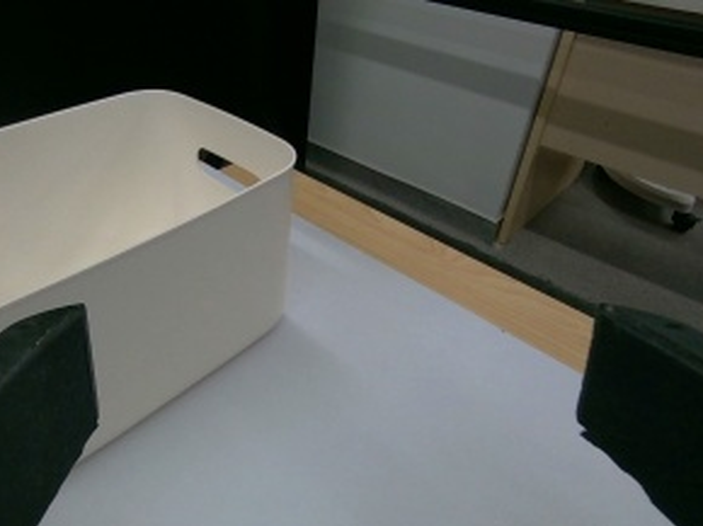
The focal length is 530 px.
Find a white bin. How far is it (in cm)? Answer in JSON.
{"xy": [66, 209], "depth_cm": 42.5}
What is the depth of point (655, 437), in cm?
7.7
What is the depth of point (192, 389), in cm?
38.1
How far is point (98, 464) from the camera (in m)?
0.34
